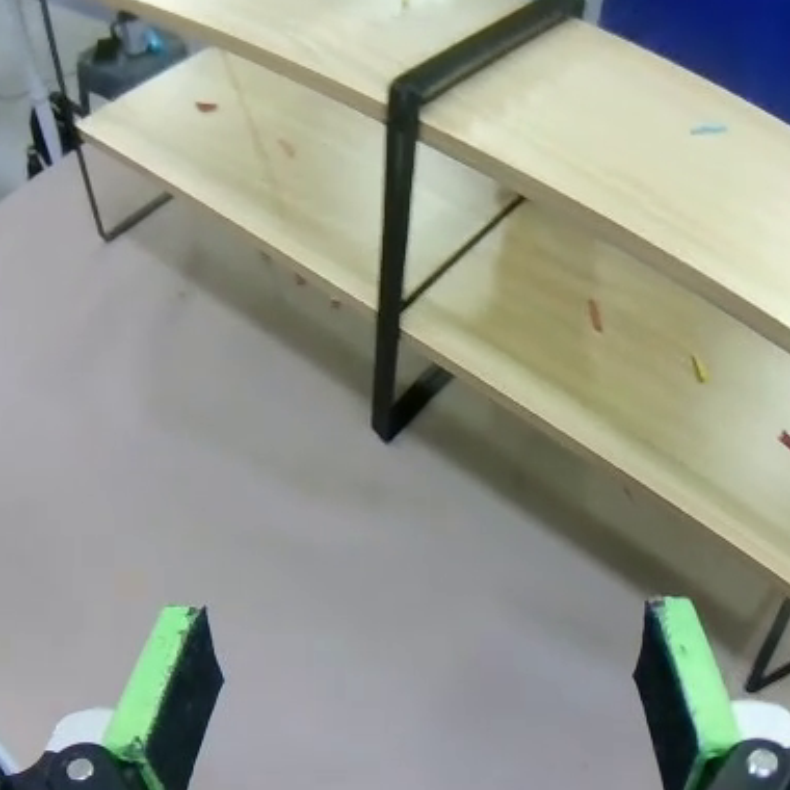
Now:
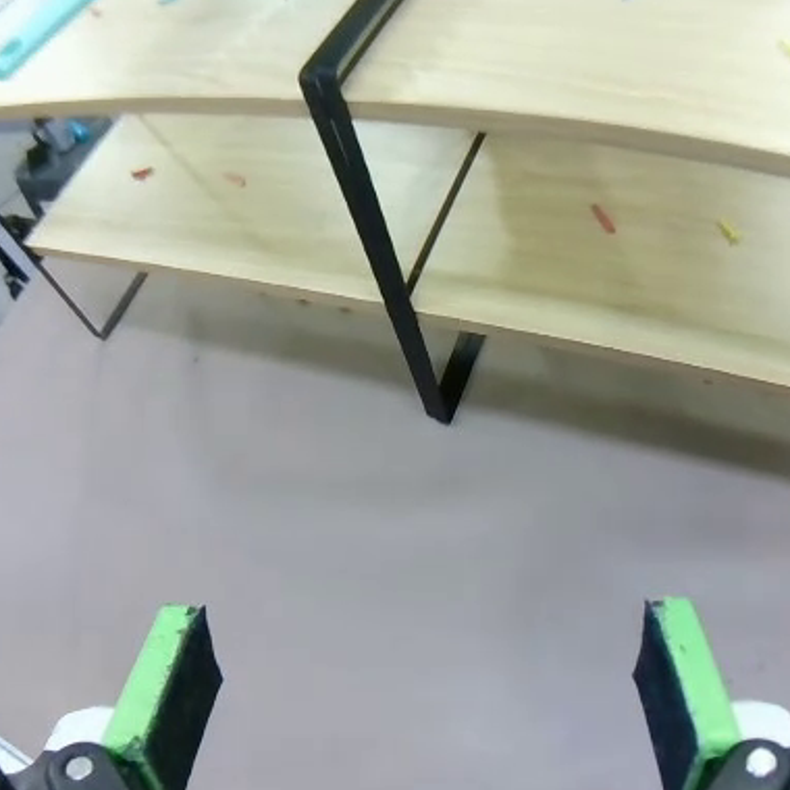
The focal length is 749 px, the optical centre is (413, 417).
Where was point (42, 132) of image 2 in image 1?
[120, 28]
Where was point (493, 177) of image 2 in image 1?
[510, 240]
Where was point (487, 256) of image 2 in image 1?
[479, 306]
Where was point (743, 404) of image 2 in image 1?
[653, 527]
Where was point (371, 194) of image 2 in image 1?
[406, 211]
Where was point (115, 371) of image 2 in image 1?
[105, 276]
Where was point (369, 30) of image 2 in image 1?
[463, 69]
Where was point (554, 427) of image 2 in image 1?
[477, 481]
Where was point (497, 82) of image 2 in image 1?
[553, 159]
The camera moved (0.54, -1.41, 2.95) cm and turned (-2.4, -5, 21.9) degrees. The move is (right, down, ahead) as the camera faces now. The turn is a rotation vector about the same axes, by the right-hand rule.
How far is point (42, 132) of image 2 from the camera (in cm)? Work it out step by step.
Match in image 1: (120, 28)
Lens distortion: too large to triangulate
Depth by eye ≈ 180.2 cm
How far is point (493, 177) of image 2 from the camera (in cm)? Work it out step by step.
Match in image 1: (510, 240)
Lens distortion: too large to triangulate
Depth by eye ≈ 56.0 cm
